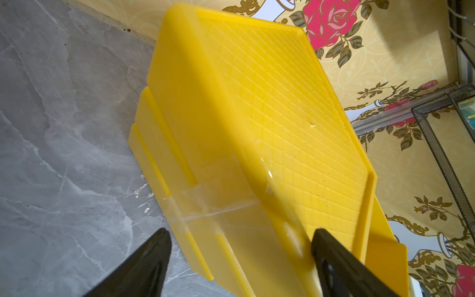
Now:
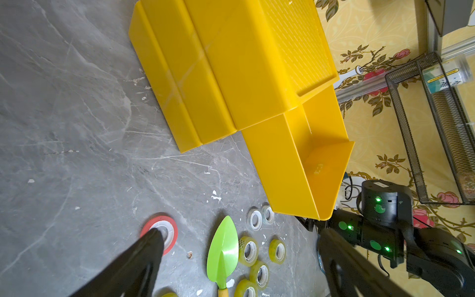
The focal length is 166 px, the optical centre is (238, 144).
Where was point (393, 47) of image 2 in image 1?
[417, 80]
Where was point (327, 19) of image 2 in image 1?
[340, 66]
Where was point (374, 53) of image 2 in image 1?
[395, 87]
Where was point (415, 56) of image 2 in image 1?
[444, 85]
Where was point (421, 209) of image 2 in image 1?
out of view
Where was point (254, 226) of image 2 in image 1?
out of view
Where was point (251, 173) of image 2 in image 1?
hidden
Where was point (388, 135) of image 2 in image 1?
[424, 172]
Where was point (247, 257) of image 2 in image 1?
out of view
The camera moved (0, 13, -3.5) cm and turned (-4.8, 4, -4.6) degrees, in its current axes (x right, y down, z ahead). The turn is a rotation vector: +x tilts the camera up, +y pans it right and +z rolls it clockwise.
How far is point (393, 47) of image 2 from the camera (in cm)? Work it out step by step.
Match in image 1: (417, 80)
Lens distortion: small, but non-square pixels can throw off triangulation
Depth by eye ≈ 58.0 cm
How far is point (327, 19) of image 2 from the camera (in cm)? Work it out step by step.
Match in image 1: (340, 66)
Lens distortion: small, but non-square pixels can throw off triangulation
Depth by eye ≈ 49.1 cm
